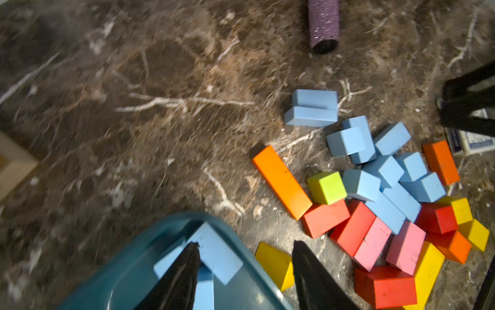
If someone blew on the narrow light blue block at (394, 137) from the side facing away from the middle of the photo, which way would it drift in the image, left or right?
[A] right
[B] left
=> [B] left
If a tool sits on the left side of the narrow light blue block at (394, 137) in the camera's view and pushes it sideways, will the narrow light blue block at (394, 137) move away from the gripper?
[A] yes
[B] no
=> [A] yes
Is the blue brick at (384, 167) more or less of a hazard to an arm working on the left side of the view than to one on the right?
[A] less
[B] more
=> [A] less
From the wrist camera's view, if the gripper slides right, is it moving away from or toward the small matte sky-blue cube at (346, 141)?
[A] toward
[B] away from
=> [A] toward
